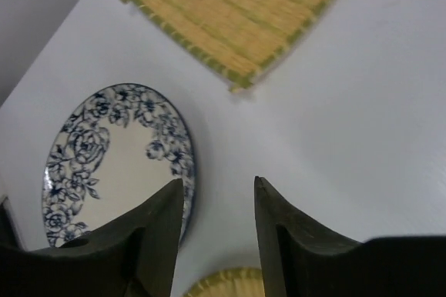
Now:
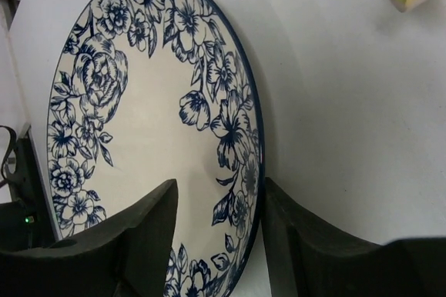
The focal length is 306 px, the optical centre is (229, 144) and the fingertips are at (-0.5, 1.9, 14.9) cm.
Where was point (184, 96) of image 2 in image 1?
[148, 144]
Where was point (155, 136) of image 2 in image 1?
[131, 171]
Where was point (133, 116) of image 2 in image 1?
[114, 163]
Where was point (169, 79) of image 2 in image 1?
[138, 138]
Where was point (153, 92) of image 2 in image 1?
[128, 146]
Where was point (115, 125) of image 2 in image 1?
[100, 171]
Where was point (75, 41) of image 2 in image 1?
[70, 124]
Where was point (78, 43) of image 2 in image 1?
[72, 125]
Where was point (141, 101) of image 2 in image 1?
[119, 154]
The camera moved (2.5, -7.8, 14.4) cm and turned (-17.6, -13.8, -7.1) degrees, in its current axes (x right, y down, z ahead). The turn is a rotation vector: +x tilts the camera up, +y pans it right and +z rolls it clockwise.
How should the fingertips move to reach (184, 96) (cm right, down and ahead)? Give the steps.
Match in image 1: (148, 144)
Lens distortion: small
Corrected for the turn = (148, 144) rotated by (17.6, 13.8, 7.1) degrees = (228, 43)
Shift in y = 43 - 96 = -53 px
Pixels from centre = 43 - 144 = -101 px
Depth = (focal length * move down - pixels from centre * move ahead) / shift = (306 * (-7.8) - (-101) * 14.4) / (-53) = (-2386.8 - (-1454.4)) / (-53) = -932.4 / (-53) = 17.6 cm
Right of the camera = (x - centre x) * depth / focal length = (184 - 229) * 17.6 / 306 = -2.6 cm
Down from the camera = (y - centre y) * depth / focal length = (96 - 144) * 17.6 / 306 = -2.8 cm
From the fingertips = (right, down, depth) - fingertips = (-2.6, -2.8, 17.6) - (-0.5, 1.9, 14.9) = (-2.1, -4.7, 2.7) cm
Between the fingers? no
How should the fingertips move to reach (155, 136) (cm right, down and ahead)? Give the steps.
Match in image 1: (131, 171)
Lens distortion: small
Corrected for the turn = (131, 171) rotated by (17.6, 13.8, 7.1) degrees = (210, 69)
Shift in y = 69 - 136 = -67 px
Pixels from centre = 69 - 144 = -75 px
Depth = (focal length * move down - pixels from centre * move ahead) / shift = (306 * (-7.8) - (-75) * 14.4) / (-67) = (-2386.8 - (-1080)) / (-67) = -1306.8 / (-67) = 19.5 cm
Right of the camera = (x - centre x) * depth / focal length = (155 - 229) * 19.5 / 306 = -4.7 cm
Down from the camera = (y - centre y) * depth / focal length = (136 - 144) * 19.5 / 306 = -0.5 cm
From the fingertips = (right, down, depth) - fingertips = (-4.7, -0.5, 19.5) - (-0.5, 1.9, 14.9) = (-4.2, -2.4, 4.6) cm
Between the fingers? no
